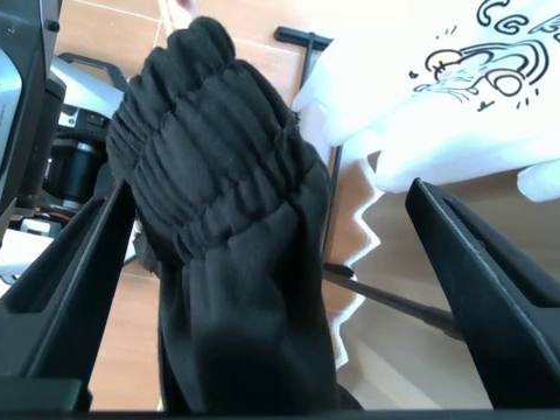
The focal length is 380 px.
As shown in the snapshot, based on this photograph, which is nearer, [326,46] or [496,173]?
[496,173]

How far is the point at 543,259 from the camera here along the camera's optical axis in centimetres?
70.2

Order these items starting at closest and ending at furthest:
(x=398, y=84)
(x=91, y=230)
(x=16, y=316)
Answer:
1. (x=16, y=316)
2. (x=91, y=230)
3. (x=398, y=84)

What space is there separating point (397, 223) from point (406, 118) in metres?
0.354

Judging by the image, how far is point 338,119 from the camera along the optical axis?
2.845 ft

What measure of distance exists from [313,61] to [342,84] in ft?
1.876

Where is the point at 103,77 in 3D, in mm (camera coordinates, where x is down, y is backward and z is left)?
(-355, -965, 473)

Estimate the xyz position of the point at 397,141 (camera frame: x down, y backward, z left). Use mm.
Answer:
(-158, -903, -268)

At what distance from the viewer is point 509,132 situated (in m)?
0.595

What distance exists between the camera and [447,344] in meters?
0.874

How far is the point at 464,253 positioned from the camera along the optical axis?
0.379 ft

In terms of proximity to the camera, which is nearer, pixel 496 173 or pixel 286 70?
pixel 496 173

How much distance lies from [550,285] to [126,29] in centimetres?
136.2

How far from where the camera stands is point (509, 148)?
0.611 metres

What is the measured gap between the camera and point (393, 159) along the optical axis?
913 mm

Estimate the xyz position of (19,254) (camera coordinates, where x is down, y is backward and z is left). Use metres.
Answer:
(0.111, -0.869, 0.644)

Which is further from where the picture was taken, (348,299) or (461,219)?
(348,299)

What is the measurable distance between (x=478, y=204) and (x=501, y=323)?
0.745 m

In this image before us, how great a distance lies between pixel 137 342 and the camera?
114.4cm

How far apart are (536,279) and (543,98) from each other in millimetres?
538

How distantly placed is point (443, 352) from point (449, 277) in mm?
847

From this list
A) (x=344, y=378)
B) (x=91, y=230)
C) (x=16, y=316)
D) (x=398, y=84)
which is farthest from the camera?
(x=344, y=378)

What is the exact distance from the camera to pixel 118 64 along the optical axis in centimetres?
117.3
